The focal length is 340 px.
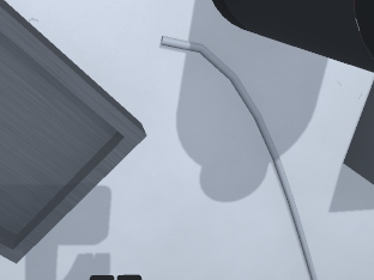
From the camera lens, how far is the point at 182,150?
177 mm

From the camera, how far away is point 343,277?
9.91 inches

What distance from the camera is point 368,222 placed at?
233 millimetres

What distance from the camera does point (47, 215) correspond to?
0.154 metres

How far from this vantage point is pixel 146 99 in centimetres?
16.1

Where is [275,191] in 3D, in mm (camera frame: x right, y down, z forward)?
(46, 30, 204)

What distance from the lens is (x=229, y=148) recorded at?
0.184 meters

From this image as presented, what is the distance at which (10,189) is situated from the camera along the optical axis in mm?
155

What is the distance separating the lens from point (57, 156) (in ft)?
0.511

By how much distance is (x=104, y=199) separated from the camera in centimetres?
17.6
